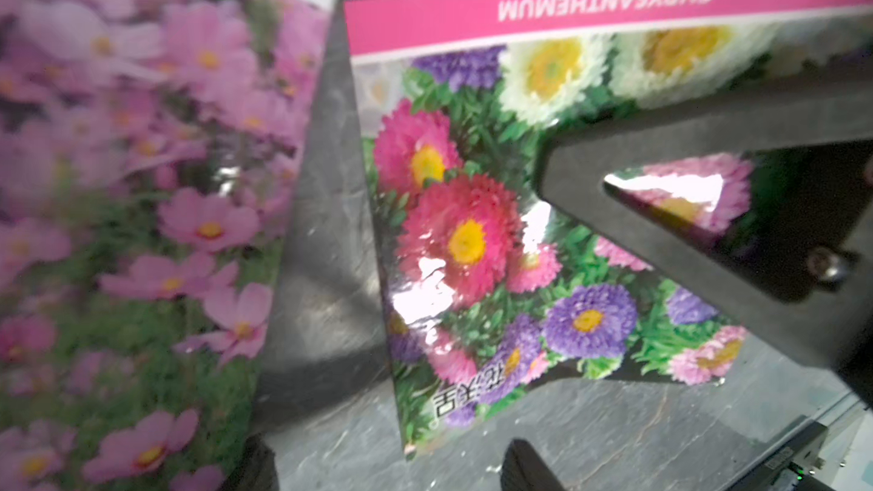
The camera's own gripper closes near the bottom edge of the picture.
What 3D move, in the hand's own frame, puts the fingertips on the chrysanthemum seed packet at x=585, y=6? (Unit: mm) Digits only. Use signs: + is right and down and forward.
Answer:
39, -90, 29
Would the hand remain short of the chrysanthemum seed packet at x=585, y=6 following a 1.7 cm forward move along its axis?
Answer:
Yes
